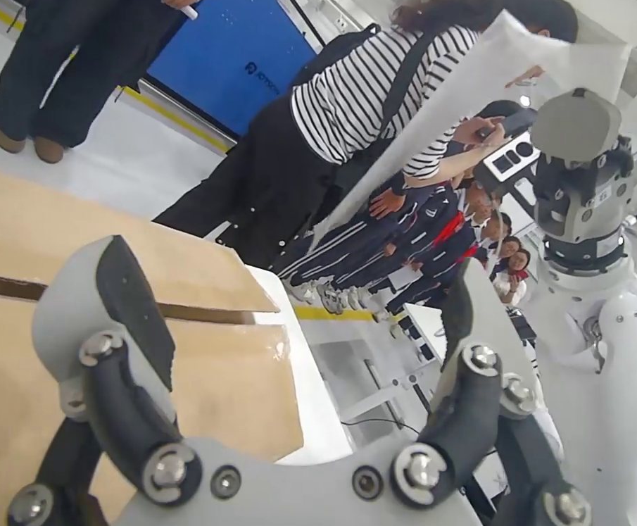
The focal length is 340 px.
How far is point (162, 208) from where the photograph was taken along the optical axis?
164.1 cm

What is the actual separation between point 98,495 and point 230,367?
0.429 feet

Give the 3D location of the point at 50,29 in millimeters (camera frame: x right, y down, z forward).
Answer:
(-838, -730, 918)

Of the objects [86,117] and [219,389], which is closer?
[219,389]

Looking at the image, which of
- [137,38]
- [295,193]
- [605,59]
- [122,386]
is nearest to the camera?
[122,386]

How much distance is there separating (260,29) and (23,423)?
2.59 metres

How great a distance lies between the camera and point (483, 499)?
1.70 m

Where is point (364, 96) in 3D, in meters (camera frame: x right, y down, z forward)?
(0.107, -0.385, 0.767)

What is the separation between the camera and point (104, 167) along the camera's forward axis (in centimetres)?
145.7

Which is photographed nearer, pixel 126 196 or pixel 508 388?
pixel 508 388

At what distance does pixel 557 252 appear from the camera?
32.4 cm

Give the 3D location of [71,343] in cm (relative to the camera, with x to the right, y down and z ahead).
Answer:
(-5.8, 1.9, 7.5)

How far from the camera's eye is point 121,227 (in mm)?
282

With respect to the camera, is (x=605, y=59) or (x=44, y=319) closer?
(x=44, y=319)

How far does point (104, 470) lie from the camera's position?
177 mm

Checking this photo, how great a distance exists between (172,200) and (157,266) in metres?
1.64

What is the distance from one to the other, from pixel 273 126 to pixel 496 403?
891 mm

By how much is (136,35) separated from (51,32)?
0.26m

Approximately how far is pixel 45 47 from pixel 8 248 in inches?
48.86

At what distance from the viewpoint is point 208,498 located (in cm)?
5.6

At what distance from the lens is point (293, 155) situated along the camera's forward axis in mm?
842

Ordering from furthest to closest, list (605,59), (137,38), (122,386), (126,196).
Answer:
(126,196) → (137,38) → (605,59) → (122,386)

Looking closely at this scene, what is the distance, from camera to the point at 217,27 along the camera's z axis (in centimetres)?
200.3
